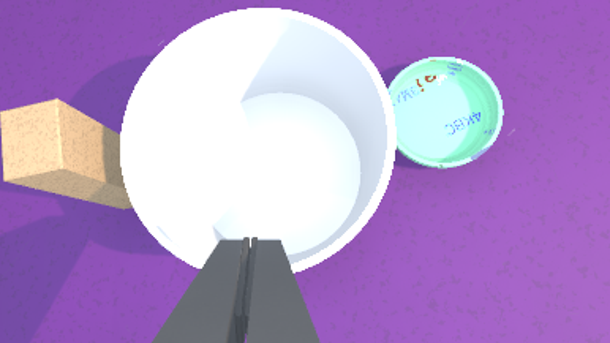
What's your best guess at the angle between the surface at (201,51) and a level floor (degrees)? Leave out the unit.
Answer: 86
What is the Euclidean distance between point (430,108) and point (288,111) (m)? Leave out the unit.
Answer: 0.09
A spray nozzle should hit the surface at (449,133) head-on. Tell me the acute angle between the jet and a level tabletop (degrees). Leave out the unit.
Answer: 90
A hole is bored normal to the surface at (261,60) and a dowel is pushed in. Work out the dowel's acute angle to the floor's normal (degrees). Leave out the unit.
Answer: 85
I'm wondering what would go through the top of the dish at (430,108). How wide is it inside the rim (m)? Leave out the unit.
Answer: 0.06
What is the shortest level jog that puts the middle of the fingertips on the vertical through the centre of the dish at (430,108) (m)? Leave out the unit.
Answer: 0.12
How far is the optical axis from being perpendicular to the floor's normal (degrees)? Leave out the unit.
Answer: 78
